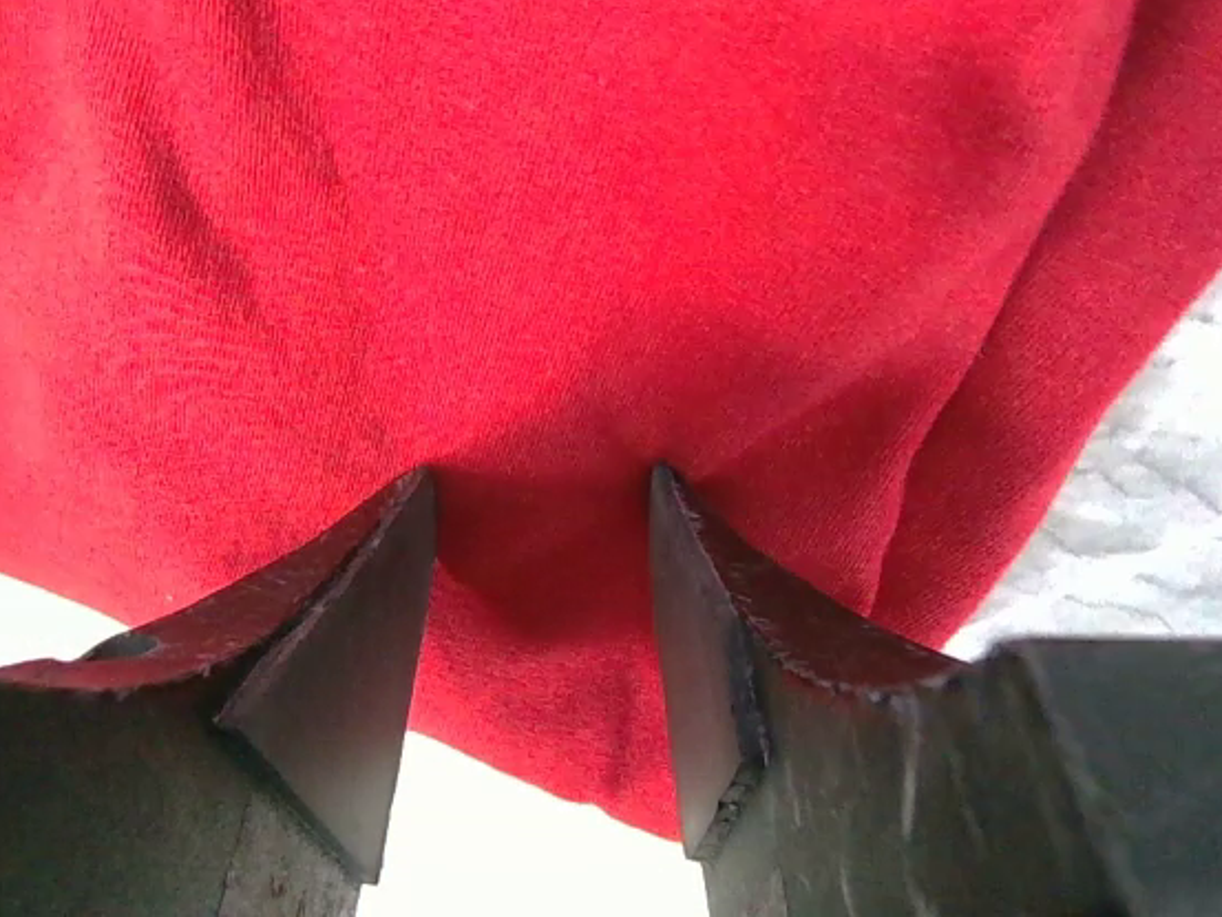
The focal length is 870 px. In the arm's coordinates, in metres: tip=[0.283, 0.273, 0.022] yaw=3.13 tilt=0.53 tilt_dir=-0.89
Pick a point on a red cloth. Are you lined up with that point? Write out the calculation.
Red cloth: at (279, 182)
Going straight down, the gripper lands at: (539, 489)
Error right in the picture ≈ -0.035 m
Error up in the picture ≈ 0.053 m
Picture right, in the arm's axes = (cos(yaw), sin(yaw)) = (cos(3.13), sin(3.13)) = (-1.000, 0.012)
Picture up, in the arm's axes = (-sin(yaw), cos(yaw)) = (-0.012, -1.000)
Move = error right × picture right + error up × picture up = -0.035 × (-1.000, 0.012) + 0.053 × (-0.012, -1.000) = (0.034, -0.053) m
Goal = tip + move = (0.283, 0.273) + (0.034, -0.053) = (0.317, 0.220) m
Distance to move = √(0.034² + (-0.053)²) = 0.063 m
Lined up (within 0.02 m)? 0.063 ≥ 0.02, so no
